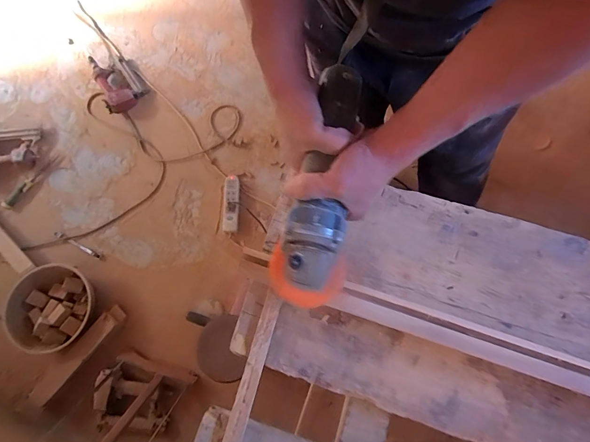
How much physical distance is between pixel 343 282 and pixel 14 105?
1.591m

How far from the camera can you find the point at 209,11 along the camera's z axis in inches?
58.30

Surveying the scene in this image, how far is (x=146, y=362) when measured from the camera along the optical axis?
3.627 ft

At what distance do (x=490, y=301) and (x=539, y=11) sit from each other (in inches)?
14.33

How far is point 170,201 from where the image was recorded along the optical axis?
1286 mm

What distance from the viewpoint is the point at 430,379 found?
467 mm

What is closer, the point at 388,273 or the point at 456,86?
the point at 456,86

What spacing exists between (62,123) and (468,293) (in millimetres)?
1538

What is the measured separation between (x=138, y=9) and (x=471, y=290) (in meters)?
1.732

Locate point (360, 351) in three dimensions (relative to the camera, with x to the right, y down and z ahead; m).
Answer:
(0.090, 0.178, 0.479)

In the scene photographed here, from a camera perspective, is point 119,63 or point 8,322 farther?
point 119,63

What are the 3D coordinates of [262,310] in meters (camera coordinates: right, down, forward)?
(-0.045, 0.125, 0.489)

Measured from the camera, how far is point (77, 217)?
50.89 inches

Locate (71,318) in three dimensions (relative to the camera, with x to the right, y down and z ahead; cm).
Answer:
(-71.5, 31.0, 112.9)

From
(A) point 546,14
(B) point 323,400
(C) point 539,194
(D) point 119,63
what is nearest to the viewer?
(A) point 546,14

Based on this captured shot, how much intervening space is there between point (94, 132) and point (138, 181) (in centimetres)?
28.3

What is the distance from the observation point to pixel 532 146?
1.286m

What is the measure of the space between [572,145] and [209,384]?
5.143 feet

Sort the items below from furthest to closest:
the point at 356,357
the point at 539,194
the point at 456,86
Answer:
the point at 539,194
the point at 356,357
the point at 456,86

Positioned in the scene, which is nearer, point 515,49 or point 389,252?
point 515,49

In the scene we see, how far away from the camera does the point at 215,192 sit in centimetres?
129.5

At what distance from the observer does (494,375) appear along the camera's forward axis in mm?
467

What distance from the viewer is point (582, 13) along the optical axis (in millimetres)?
246
